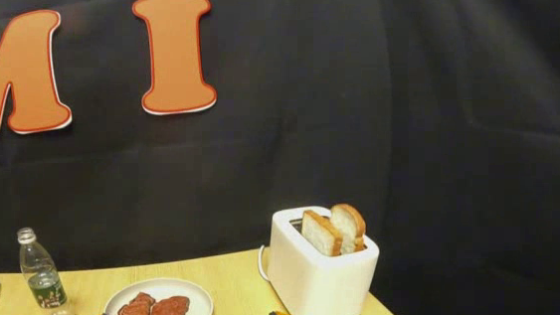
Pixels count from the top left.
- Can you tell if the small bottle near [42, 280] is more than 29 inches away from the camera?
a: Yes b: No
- b
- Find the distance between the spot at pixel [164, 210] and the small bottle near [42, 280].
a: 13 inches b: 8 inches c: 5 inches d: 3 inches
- a
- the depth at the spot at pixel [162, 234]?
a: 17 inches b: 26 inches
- b
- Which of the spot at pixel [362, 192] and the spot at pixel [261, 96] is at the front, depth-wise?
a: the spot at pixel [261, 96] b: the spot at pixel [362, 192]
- a
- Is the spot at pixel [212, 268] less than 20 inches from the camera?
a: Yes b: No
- b
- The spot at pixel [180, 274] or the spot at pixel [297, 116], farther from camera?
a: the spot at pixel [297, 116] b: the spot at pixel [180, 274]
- a
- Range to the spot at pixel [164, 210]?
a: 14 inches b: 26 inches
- b
